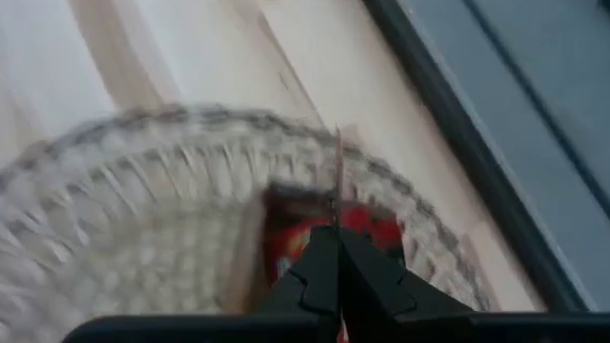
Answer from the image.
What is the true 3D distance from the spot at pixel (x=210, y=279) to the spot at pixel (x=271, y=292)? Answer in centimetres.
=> approx 15.4 cm
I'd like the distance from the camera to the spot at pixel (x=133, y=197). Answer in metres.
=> It's roughly 0.208 m from the lens.
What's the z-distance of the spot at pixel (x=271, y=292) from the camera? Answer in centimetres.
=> Maybe 6.5 cm.
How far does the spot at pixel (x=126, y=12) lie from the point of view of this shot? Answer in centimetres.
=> Depth: 24.9 cm.
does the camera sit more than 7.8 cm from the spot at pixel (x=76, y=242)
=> Yes.
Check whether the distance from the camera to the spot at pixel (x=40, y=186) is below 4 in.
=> No.
